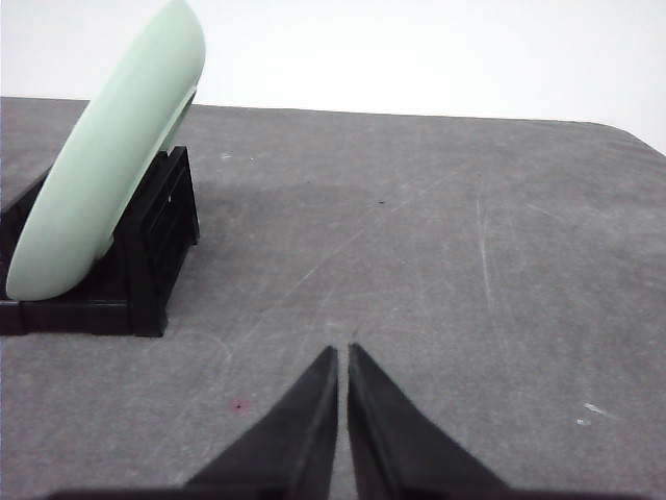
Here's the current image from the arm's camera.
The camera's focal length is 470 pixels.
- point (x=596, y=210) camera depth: 0.459m.
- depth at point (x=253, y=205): 0.436m.
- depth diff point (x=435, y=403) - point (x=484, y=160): -0.299m.
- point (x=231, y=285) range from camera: 0.335m.
